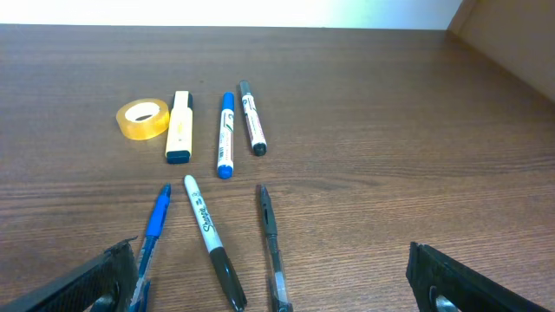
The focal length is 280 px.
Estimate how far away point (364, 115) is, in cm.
38.7
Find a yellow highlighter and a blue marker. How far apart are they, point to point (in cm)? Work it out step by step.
Yellow highlighter: at (179, 130), depth ≈ 31.1 cm
Blue marker: at (143, 263), depth ≈ 21.8 cm
Gap in the image plane ≈ 11.2 cm
Depth gap = 31.1 − 21.8 = 9.3 cm
Total distance = √(gap in the image plane² + depth gap²) = √(11.2² + 9.3²) = 14.6 cm
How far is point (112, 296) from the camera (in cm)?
8.2
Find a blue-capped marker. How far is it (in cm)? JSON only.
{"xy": [226, 122], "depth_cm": 32.9}
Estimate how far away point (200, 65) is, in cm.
44.7
